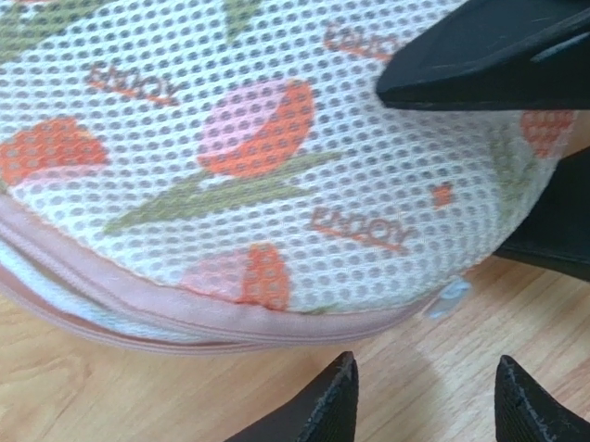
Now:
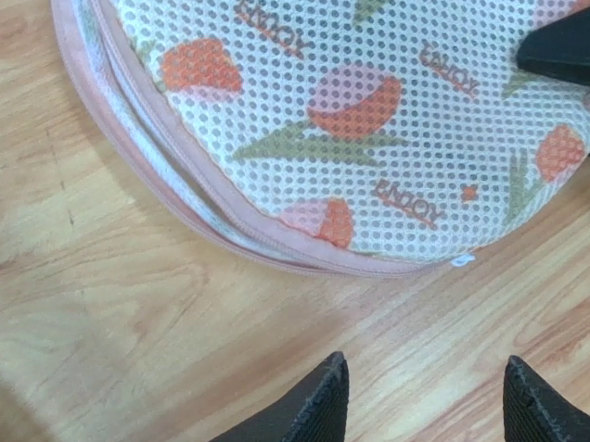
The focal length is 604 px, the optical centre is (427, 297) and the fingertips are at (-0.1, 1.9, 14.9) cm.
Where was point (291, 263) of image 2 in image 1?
[201, 344]
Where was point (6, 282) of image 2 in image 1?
out of view
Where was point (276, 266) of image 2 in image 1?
[177, 352]
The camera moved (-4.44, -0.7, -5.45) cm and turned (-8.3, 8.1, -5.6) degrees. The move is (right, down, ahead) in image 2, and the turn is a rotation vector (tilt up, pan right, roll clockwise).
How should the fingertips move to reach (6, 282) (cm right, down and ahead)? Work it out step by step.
In image 1: out of view, so can't triangulate
Depth ≈ 19.4 cm
Right of the camera ≈ -13.7 cm
Down from the camera ≈ -0.5 cm
From the fingertips = (right, down, depth) − fingertips = (-13.7, -0.5, 19.4) − (-0.1, 1.9, 14.9) = (-13.6, -2.4, 4.5) cm
If I closed now, would that point be between the fingertips? no
